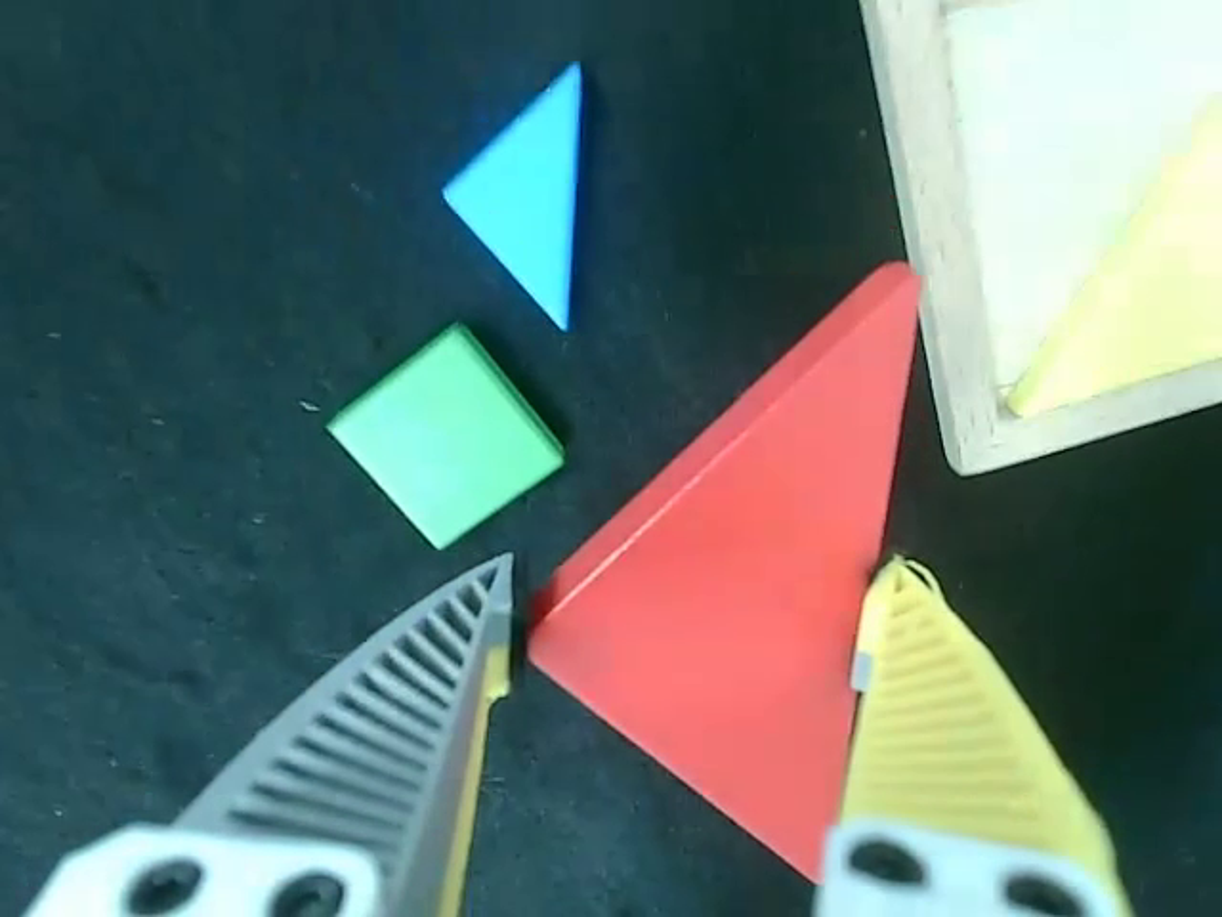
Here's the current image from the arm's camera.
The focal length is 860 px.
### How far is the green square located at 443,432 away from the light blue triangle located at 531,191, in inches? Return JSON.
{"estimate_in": 2.0}

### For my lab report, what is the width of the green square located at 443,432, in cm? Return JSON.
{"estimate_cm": 3.6}

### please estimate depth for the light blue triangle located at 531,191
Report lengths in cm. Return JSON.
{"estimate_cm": 15.9}

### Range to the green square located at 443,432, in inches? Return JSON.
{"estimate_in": 7.0}

